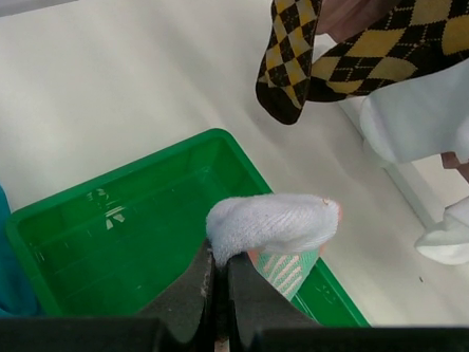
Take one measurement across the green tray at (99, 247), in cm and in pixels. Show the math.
True size ≈ 24.4 cm
Opposite edges: (31, 280), (265, 181)
Size in pixels = sqrt((265 - 31)^2 + (280 - 181)^2) = 254 px
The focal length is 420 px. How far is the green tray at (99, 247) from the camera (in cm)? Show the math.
Depth = focal length * true size / size in pixels = 420 * 24.4 / 254 = 40.3 cm
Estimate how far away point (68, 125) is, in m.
0.484
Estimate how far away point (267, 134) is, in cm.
55.7
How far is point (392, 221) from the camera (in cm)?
54.8
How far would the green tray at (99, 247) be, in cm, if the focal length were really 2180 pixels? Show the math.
Depth = focal length * true size / size in pixels = 2180 * 24.4 / 254 = 209.4 cm
